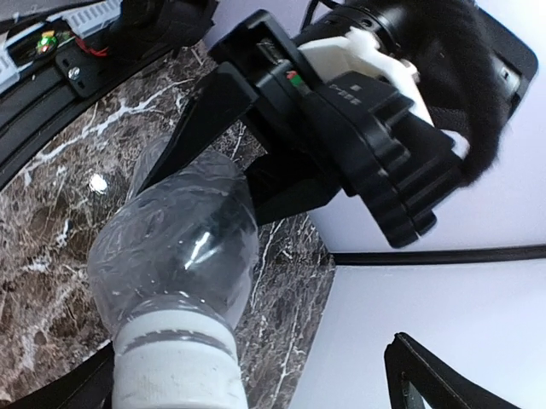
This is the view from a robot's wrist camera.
1. i need the depth for the bottle seen at x=173, y=257
Use a full sentence.
The bottle seen at x=173, y=257 is at a depth of 91mm.
2. In this wrist-cam shot, is the bottle seen at x=173, y=257 right of the fingers?
no
3. Would you say the end effector should go up or down, in its camera view, to point directly at the bottle seen at x=173, y=257? Use a full sentence.
For the jaws to point directly at the bottle seen at x=173, y=257, the camera frame direction is up.
